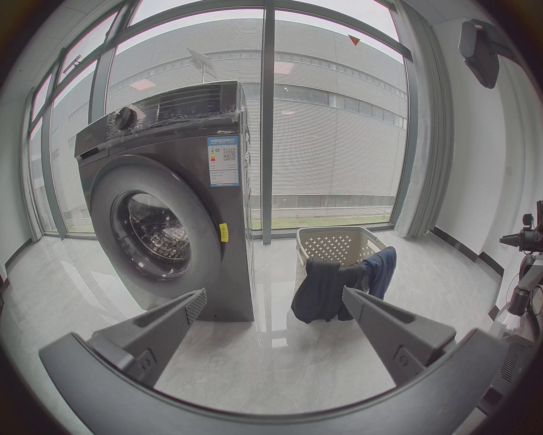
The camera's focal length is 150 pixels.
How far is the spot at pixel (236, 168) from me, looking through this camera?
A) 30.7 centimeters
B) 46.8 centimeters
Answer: A
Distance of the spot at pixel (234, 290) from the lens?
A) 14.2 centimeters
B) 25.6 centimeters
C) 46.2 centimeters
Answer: C
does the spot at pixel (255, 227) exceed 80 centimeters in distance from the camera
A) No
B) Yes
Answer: B
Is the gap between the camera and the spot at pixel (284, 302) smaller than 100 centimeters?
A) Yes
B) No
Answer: A
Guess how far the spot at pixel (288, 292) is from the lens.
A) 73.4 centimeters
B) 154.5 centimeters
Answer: A
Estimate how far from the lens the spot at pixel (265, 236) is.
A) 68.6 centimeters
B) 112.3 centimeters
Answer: B
